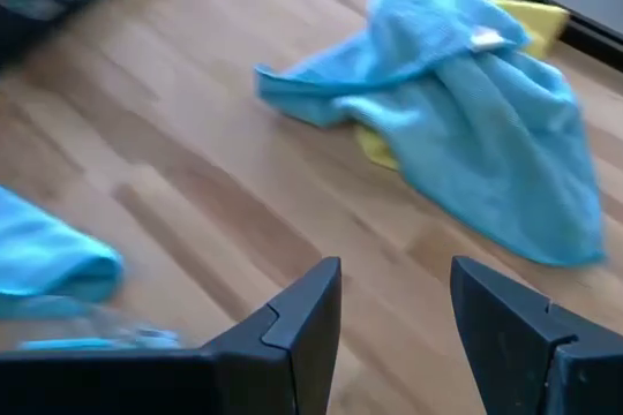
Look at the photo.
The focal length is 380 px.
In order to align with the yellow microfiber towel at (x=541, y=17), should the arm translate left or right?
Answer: right
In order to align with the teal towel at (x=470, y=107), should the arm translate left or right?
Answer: right
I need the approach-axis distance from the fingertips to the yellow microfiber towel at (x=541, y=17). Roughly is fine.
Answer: 30 centimetres
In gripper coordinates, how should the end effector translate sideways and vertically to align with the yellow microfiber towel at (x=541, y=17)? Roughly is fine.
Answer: right 15 centimetres and up 10 centimetres
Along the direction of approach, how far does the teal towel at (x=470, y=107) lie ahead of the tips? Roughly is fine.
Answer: 23 centimetres
